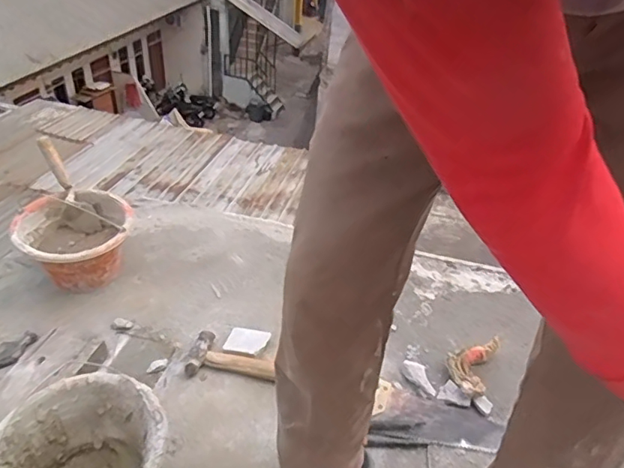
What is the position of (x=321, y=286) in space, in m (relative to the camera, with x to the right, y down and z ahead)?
(0.011, 0.059, 0.577)

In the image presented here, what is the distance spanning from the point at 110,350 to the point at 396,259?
0.76m

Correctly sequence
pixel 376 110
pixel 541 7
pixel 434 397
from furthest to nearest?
1. pixel 434 397
2. pixel 376 110
3. pixel 541 7

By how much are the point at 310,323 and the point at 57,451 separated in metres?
0.57

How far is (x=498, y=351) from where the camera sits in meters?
1.18

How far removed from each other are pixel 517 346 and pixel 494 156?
1.06m

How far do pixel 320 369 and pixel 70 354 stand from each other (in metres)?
0.63

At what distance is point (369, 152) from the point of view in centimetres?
52.4

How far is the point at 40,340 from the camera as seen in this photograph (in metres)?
1.07

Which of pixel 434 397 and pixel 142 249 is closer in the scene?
pixel 434 397

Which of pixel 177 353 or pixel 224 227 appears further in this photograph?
pixel 224 227

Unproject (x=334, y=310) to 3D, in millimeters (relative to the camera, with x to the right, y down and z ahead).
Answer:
(26, 91, 606)

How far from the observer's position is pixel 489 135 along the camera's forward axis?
0.25 m

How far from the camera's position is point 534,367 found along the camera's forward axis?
609mm

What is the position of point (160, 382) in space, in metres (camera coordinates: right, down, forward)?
(-0.315, 0.307, 1.068)

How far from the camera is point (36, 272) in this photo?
1278mm

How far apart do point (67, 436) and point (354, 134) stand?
737 mm

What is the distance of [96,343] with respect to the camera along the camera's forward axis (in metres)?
1.06

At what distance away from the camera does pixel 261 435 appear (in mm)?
976

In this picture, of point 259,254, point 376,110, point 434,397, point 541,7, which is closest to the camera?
point 541,7

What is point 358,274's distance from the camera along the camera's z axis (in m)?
0.60

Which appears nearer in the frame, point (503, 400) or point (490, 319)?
point (503, 400)

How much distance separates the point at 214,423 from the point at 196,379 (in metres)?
0.11
